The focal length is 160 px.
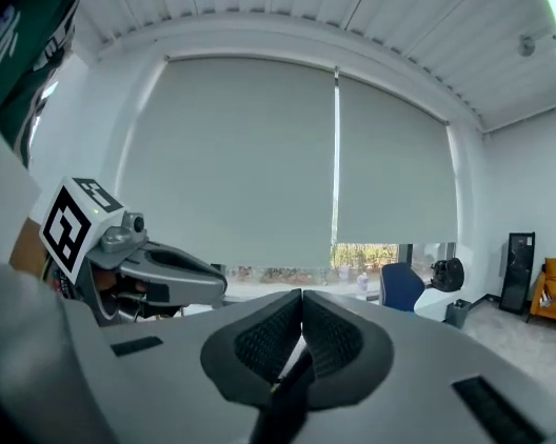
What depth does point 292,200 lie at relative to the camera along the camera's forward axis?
1.18 meters

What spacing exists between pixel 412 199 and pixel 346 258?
36.19 inches

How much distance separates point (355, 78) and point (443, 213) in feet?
6.25

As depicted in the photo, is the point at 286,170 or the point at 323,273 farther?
the point at 323,273

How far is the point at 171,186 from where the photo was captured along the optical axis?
3.700 ft

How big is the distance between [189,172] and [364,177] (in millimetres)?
1447

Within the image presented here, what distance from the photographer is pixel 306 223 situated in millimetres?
1192

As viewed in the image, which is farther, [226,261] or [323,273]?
[323,273]

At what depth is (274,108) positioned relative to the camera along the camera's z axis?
1.16m

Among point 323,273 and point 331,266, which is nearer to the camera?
point 331,266

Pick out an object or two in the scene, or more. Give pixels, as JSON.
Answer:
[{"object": "black strap", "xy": [283, 403]}]

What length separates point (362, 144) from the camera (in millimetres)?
1217

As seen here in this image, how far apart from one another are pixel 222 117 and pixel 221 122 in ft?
0.17

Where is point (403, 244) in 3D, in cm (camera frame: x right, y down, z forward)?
(129.2, 26.1, 134.3)

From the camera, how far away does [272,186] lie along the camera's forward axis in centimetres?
117.3

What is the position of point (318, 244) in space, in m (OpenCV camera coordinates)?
(0.310, 0.179, 1.198)

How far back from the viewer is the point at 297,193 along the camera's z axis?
1.19 m

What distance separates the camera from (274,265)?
1.18m
